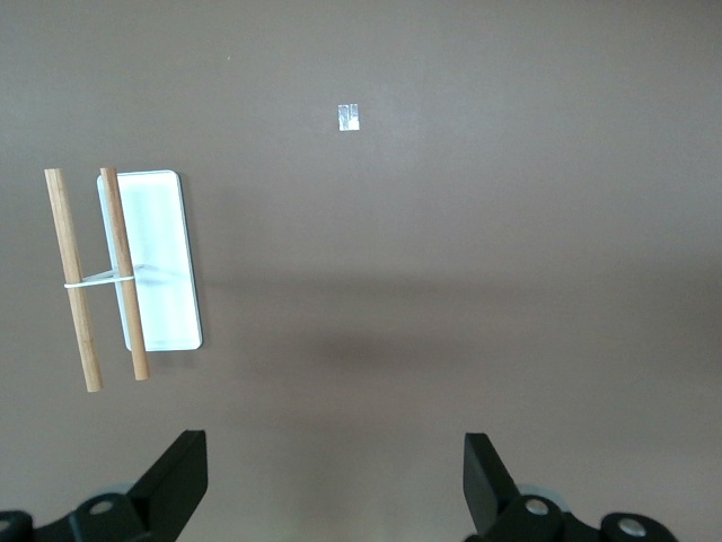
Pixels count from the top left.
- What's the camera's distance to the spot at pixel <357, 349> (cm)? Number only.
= 58.9
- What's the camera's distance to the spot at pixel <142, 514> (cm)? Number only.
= 11.0
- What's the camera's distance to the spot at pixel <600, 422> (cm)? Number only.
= 59.1
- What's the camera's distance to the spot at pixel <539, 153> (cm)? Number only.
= 52.5
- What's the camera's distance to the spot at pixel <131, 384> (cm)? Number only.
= 61.8
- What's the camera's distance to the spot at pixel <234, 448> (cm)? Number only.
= 63.0
